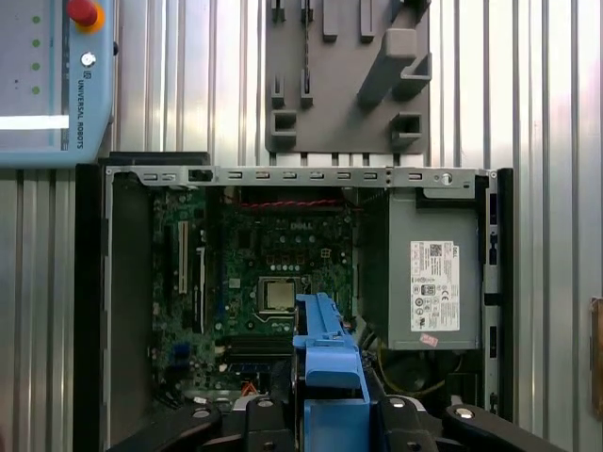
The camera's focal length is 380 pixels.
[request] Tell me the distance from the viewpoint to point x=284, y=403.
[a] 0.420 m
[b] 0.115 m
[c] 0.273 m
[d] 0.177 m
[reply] b
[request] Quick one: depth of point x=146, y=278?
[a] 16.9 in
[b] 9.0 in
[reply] a
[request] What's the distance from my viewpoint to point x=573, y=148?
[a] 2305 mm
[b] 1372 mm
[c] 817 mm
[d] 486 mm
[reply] d
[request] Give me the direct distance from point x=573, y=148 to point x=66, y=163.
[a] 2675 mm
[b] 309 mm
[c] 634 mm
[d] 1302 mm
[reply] c
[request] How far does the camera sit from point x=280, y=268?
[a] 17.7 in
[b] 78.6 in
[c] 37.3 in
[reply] a
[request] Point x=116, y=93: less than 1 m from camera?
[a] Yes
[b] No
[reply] a
